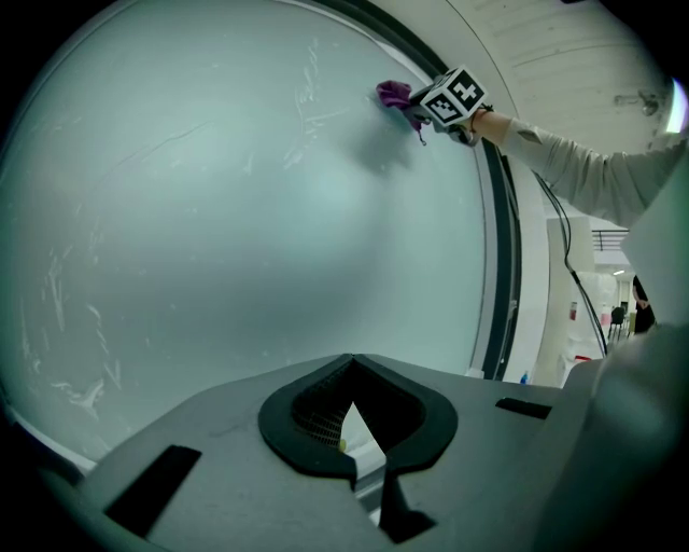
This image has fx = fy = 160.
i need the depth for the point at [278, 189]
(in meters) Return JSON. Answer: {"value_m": 0.172}
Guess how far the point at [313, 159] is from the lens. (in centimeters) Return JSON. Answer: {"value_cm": 19.2}
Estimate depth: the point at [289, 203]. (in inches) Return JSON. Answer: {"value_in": 7.1}
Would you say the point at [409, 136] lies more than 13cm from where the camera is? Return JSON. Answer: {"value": true}
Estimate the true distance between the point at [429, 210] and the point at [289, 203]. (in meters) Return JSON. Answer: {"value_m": 0.302}
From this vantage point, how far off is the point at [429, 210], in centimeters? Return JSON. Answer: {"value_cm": 33.2}
